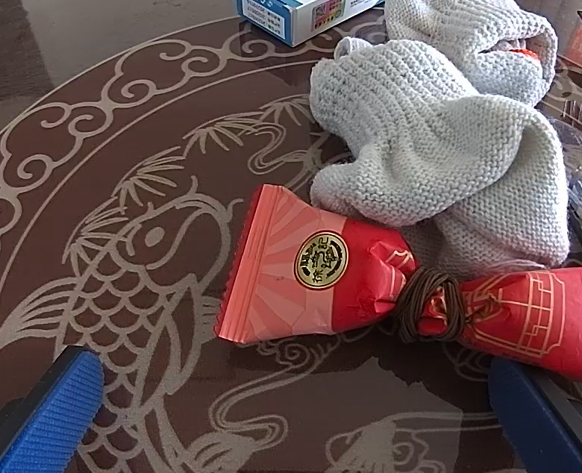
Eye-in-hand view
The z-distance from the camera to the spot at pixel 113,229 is 0.146m.
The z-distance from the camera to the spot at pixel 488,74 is 0.134m.
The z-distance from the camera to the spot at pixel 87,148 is 0.168m.
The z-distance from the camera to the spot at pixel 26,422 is 0.078m.
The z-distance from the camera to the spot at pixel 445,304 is 0.104m.
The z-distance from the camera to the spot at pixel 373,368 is 0.120m.
